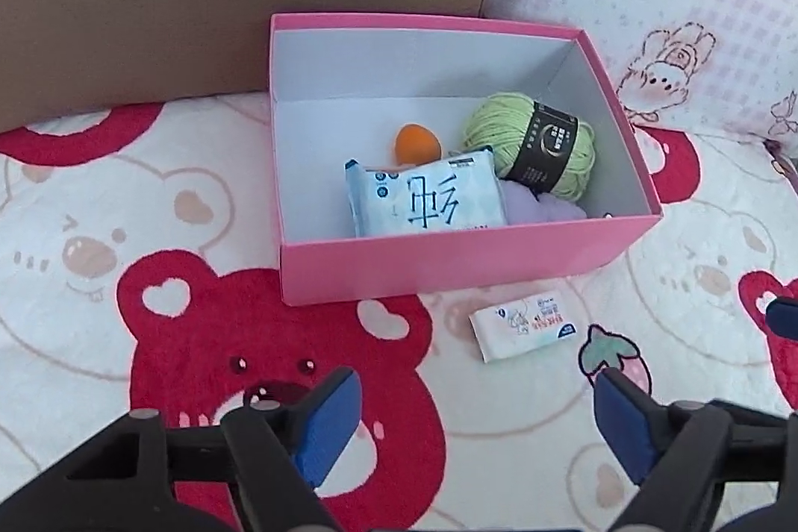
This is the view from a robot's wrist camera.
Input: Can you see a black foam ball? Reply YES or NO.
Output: NO
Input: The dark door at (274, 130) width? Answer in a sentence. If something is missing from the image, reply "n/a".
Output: n/a
Input: From this vantage point, how far off is the small white packet at (522, 324)? Answer in a sentence. If something is missing from the image, reply "n/a".
Output: The depth is 44.1 cm.
Input: Find the bed. Give the pixel, then the depth in cm. If something is missing from the image, reply "n/a".
Output: (56, 251), 35.8 cm
Input: Estimate the distance from the camera to the tissue pack at (425, 199). Tell me briefly. If something is missing from the image, reply "n/a".
Output: 41.8 cm or so.
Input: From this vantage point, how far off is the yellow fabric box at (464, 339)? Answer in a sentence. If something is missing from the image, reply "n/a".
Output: n/a
